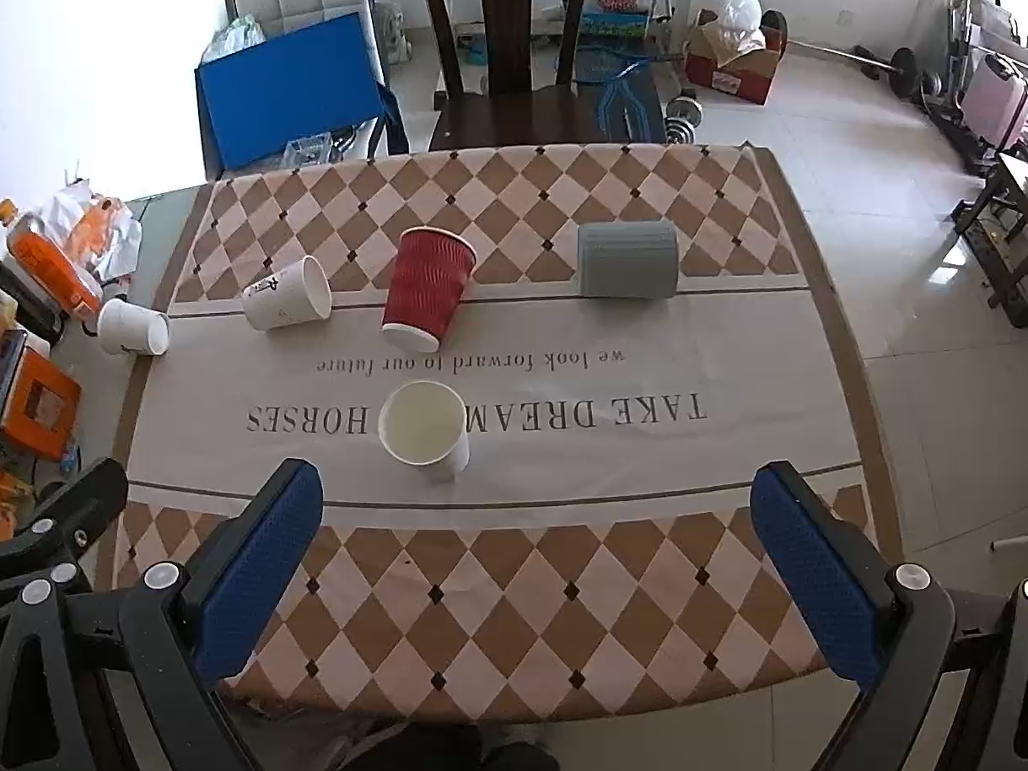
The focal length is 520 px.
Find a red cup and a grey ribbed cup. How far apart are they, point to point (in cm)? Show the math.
Red cup: at (433, 266), depth ~ 52.3 cm
Grey ribbed cup: at (621, 258), depth ~ 52.7 cm
Offset across the image ~ 19.1 cm
Depth offset = 52.7 - 52.3 = 0.4 cm
Total distance = sqrt(offset across the image**2 + depth offset**2) = sqrt(19.1**2 + 0.4**2) = 19.1 cm
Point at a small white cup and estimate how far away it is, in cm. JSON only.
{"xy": [128, 326], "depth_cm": 50.5}
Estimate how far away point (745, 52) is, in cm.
180.2
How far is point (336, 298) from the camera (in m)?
0.592
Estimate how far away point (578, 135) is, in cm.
127.2
